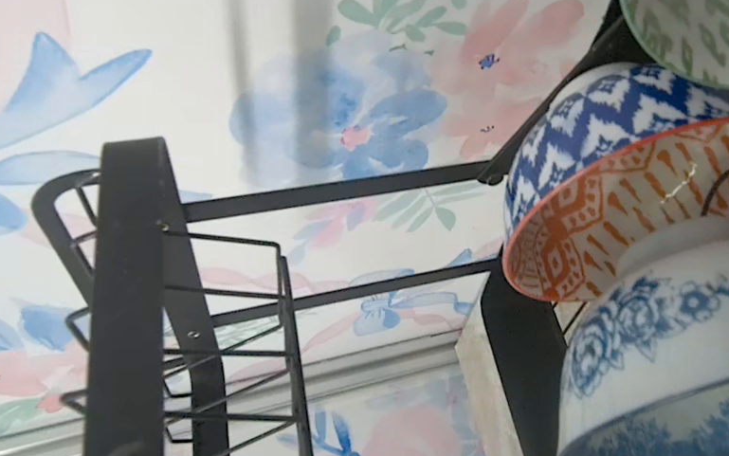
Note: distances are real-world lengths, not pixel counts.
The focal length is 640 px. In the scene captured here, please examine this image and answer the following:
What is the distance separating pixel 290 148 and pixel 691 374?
301 millimetres

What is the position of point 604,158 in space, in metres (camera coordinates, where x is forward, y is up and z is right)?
(0.188, 0.020, 0.074)

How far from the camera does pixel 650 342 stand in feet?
0.562

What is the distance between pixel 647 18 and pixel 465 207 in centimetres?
37.5

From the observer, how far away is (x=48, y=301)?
521 millimetres

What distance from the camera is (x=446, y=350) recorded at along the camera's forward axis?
767 millimetres

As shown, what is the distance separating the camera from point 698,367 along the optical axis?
6.29 inches

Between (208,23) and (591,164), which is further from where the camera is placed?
(208,23)

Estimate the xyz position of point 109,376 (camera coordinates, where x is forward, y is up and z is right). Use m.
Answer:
(0.178, -0.033, -0.061)

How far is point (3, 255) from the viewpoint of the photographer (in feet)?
1.511

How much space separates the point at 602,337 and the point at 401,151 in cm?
27.0

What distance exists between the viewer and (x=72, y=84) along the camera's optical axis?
343mm

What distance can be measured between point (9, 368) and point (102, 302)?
18.39 inches

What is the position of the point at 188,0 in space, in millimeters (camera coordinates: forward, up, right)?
(308, 103, -82)

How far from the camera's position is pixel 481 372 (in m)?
0.699

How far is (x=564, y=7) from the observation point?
35.0cm

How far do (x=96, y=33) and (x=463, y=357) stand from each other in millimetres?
552

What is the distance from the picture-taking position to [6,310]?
1.702 ft

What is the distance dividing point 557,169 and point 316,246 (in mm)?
348
